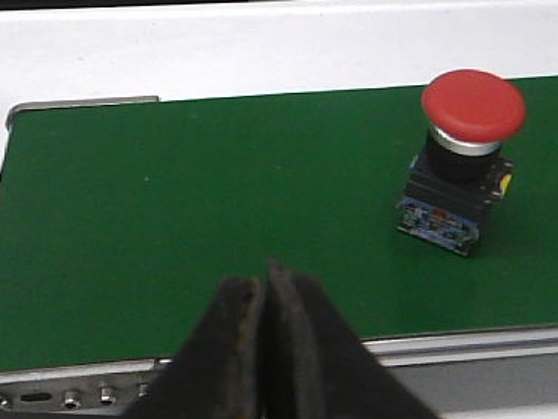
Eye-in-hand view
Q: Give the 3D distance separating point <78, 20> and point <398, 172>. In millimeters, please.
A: 306 mm
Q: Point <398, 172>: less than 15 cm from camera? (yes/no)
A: no
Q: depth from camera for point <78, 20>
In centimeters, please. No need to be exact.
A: 54 cm
